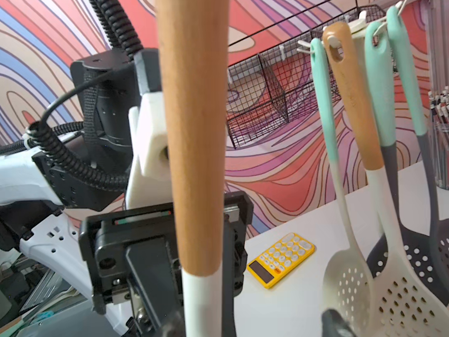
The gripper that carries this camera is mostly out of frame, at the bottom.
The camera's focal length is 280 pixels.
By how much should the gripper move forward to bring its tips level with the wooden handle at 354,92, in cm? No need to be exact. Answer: Projected onto the approach axis, the distance from the fingertips to the wooden handle at 354,92 comes to 18 cm.
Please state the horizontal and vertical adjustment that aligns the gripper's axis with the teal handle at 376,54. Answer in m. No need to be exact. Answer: To center the teal handle at 376,54 on the tool axis, the gripper moves 0.10 m to the right and 0.06 m up.
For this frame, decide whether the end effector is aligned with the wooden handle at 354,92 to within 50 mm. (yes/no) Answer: no
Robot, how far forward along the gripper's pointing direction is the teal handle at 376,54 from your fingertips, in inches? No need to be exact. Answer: Along the tool axis, the teal handle at 376,54 sits beyond the tool tip by 7 in.
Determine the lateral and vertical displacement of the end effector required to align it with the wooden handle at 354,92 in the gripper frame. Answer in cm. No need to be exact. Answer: The alignment correction needed for the wooden handle at 354,92 in the gripper's frame is 9 cm to the right and 4 cm up.
